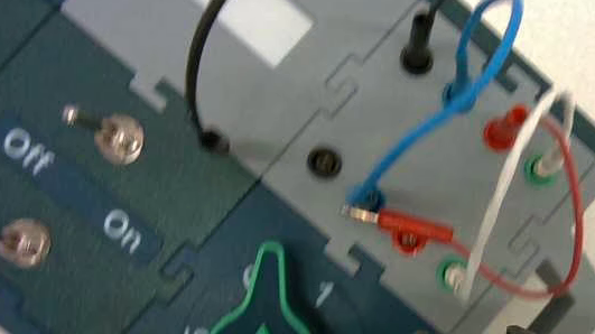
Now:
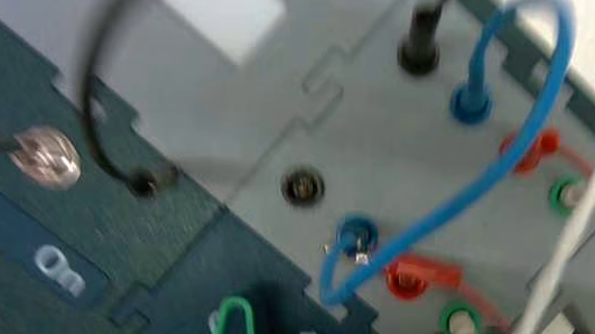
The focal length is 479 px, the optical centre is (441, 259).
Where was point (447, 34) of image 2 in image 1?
[439, 44]
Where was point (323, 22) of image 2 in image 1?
[342, 35]
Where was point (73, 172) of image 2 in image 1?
[138, 150]
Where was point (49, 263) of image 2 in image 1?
[116, 225]
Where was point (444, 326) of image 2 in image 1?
[440, 277]
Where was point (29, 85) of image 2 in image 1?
[111, 84]
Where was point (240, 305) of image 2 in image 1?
[274, 249]
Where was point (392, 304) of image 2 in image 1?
[397, 259]
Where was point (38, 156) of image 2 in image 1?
[114, 136]
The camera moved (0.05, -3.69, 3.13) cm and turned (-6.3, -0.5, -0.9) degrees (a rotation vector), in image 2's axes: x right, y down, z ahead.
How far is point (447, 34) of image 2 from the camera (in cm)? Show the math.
In image 1: (439, 44)
Lens distortion: small
Without the rotation = (439, 44) rotated by (6.3, 0.5, 0.9) degrees = (447, -23)
Shift in y = -23 - 34 = -57 px
Pixels from centre = -23 - 259 = -282 px
Depth = (focal length * move down - pixels from centre * move ahead) / shift = (479 * (-3.69) - (-282) * 3.13) / (-57) = (-1767.51 - (-882.66)) / (-57) = -884.85 / (-57) = 15.5 cm
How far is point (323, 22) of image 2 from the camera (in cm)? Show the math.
In image 1: (342, 35)
Lens distortion: small
Without the rotation = (342, 35) rotated by (6.3, 0.5, 0.9) degrees = (345, -34)
Shift in y = -34 - 22 = -56 px
Pixels from centre = -34 - 259 = -293 px
Depth = (focal length * move down - pixels from centre * move ahead) / shift = (479 * (-3.69) - (-293) * 3.13) / (-56) = (-1767.51 - (-917.09)) / (-56) = -850.42 / (-56) = 15.2 cm
